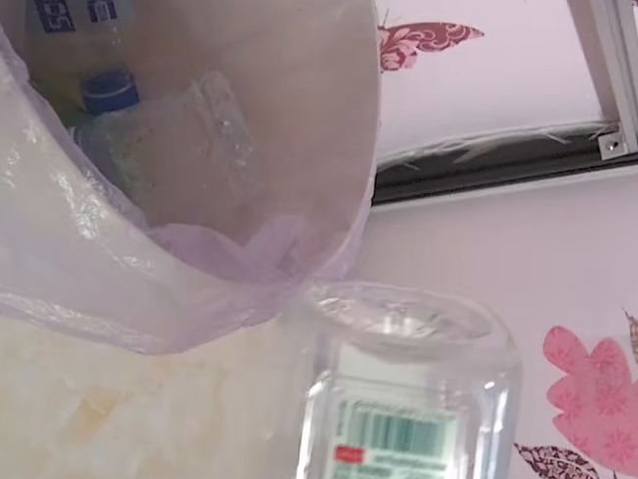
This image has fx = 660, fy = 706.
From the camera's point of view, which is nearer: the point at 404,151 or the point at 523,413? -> the point at 523,413
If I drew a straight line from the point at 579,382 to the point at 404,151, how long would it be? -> 34.9 cm
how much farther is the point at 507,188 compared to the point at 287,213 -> 50.0 cm
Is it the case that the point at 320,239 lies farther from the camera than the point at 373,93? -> no
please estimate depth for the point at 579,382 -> 73.5 cm
